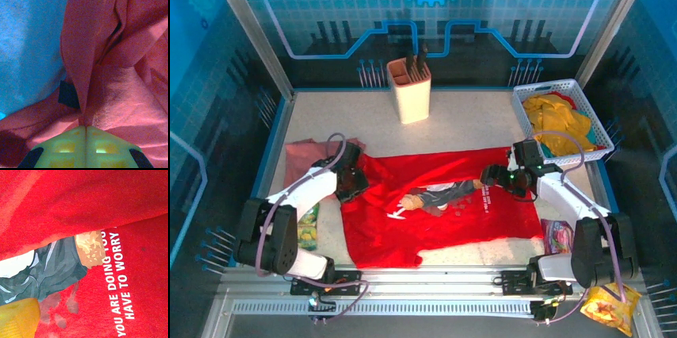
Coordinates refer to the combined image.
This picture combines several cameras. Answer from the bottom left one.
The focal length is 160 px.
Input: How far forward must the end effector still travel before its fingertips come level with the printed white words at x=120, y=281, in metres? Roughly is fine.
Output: 0.06
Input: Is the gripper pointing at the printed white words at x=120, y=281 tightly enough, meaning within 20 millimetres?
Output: No.
